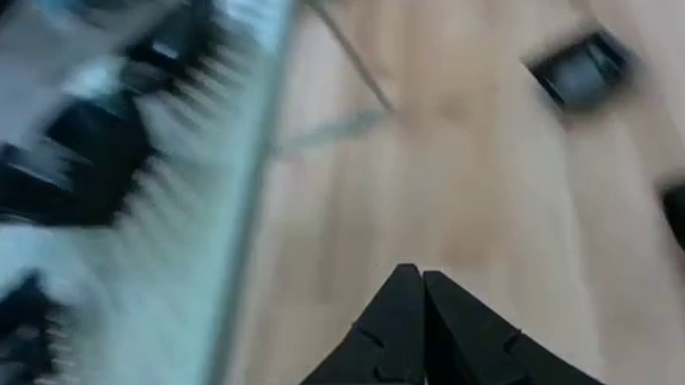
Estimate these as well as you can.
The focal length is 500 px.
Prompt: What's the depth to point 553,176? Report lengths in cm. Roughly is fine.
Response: ~33 cm

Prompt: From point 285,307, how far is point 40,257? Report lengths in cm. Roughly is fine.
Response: ~16 cm

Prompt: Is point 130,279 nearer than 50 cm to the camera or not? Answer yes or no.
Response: yes

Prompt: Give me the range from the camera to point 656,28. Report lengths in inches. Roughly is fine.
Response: ~14 in

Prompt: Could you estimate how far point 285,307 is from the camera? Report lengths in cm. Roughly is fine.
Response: ~38 cm

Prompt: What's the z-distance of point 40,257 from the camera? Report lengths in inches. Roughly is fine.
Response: ~12 in

